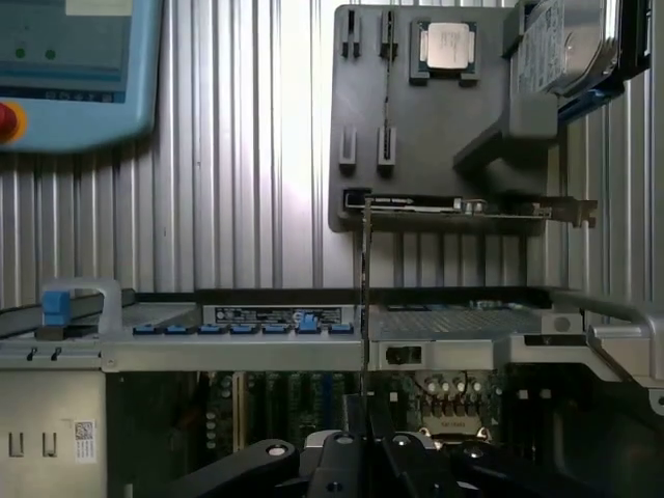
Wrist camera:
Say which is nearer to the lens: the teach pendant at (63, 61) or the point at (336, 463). The point at (336, 463) is closest.
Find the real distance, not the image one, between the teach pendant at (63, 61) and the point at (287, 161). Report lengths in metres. They're about 0.223 metres apart.
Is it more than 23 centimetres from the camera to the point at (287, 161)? yes
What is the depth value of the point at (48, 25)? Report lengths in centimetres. 37.3 centimetres or so.
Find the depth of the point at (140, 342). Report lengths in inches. It's about 9.2 inches away.
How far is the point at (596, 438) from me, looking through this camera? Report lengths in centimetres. It's roughly 35.2 centimetres from the lens.
